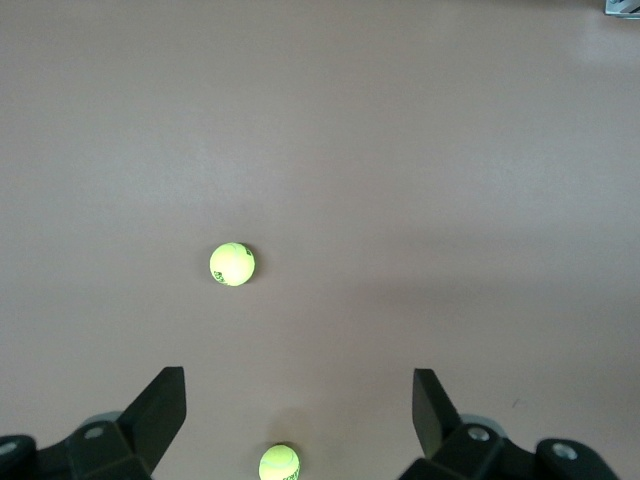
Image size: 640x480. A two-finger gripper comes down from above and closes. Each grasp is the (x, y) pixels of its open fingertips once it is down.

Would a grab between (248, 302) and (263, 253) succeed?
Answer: No

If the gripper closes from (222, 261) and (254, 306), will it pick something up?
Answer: No

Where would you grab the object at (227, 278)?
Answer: [[217, 241], [250, 285]]

